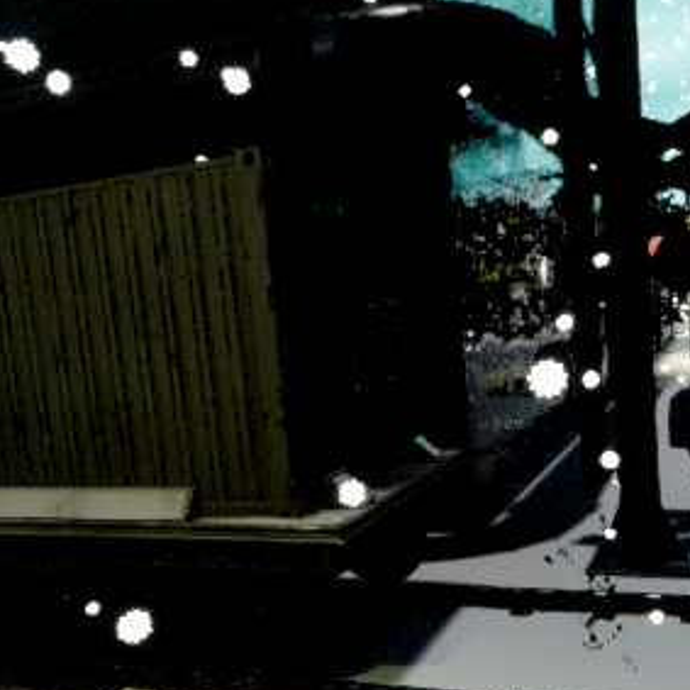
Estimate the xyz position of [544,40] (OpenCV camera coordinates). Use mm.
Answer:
(2469, -3665, 9659)

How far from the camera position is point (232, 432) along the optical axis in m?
5.99

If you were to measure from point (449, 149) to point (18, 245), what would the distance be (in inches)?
208

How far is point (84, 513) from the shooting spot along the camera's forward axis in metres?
6.44

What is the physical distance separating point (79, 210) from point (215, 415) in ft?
6.46

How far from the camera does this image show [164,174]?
6.05 meters

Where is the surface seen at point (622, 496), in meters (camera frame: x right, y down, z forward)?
(2.98, 1.64, 7.98)

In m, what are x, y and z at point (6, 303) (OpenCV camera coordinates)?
(-2.78, -0.30, 6.88)

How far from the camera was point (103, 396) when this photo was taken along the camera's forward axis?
6517 millimetres

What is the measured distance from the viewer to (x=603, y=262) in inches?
271

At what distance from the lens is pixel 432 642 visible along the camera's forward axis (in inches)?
261

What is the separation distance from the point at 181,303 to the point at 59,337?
1220 millimetres

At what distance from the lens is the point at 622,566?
785 centimetres

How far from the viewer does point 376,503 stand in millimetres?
5935

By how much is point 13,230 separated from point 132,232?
1.20 m

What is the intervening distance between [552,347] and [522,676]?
10.8 m

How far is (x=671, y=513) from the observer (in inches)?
385

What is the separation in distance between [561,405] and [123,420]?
12.0m
